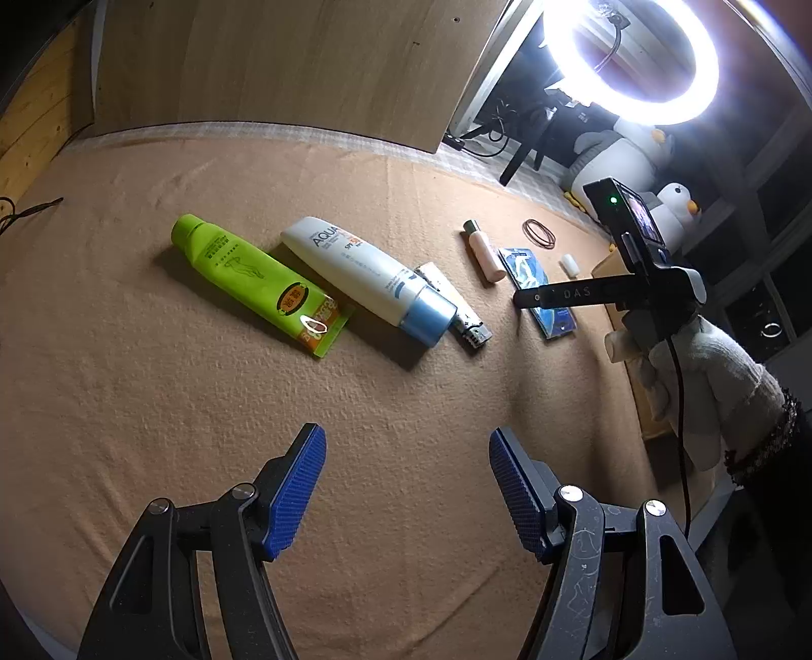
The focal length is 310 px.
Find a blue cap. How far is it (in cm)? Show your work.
Pixel: (430, 315)
Edge pixels: (411, 304), (447, 328)
Apparent size = √((447 - 411)² + (328 - 304)²) = 43 px
Real size ≈ 2.9 cm
Distance from the camera = focal length × real size / apparent size = 310 × 2.9 / 43 = 20.9 cm
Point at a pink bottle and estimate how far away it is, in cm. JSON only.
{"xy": [492, 266], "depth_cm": 28.0}
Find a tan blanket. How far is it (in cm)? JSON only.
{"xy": [142, 386], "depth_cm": 14.4}
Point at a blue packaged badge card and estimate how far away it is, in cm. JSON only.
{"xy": [526, 271], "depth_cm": 31.3}
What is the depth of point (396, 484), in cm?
18.0
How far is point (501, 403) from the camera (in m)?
0.234
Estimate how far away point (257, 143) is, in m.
0.275
